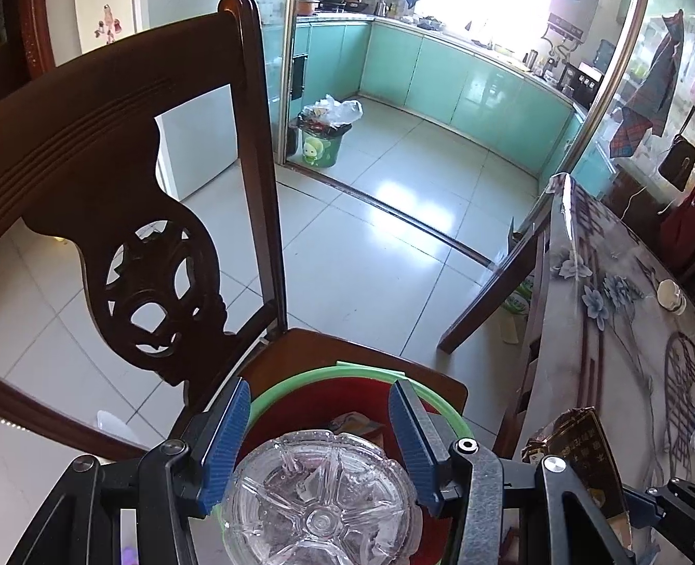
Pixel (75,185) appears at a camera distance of 16.3 centimetres.
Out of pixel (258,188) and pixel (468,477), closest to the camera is pixel (468,477).
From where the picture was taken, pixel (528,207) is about 189.5 centimetres away.
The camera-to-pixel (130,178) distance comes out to 21.1 centimetres.
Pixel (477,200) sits 176.9 centimetres from the camera.
